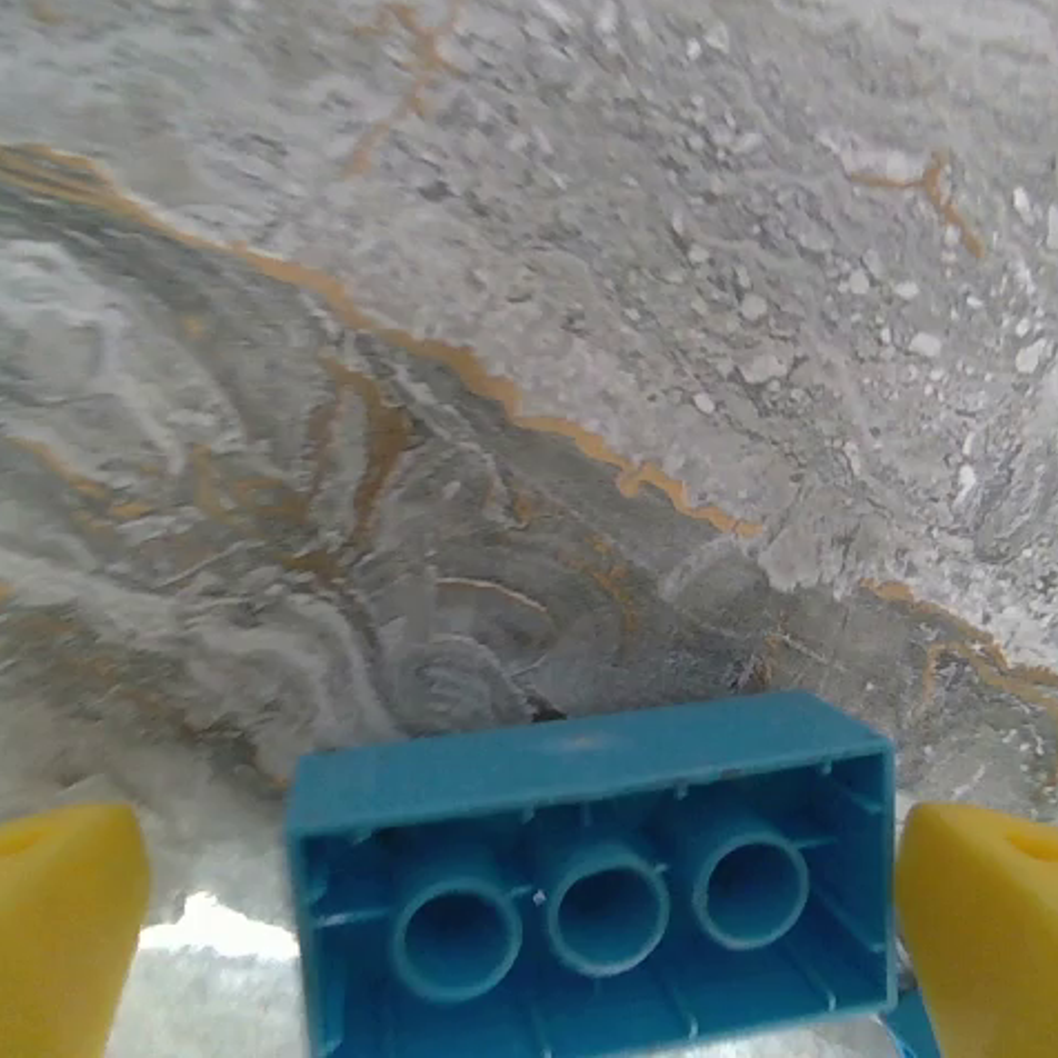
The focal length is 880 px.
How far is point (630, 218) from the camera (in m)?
0.105
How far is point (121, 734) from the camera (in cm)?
10.2
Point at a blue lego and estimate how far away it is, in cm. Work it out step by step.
Location: (652, 879)
Edge pixels: (298, 925), (891, 847)
Apparent size = sqrt((891 - 298)^2 + (925 - 847)^2) = 598 px
Real size ≈ 6.2 cm
Depth = focal length * real size / apparent size = 880 * 6.2 / 598 = 9.1 cm
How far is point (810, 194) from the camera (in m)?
0.108
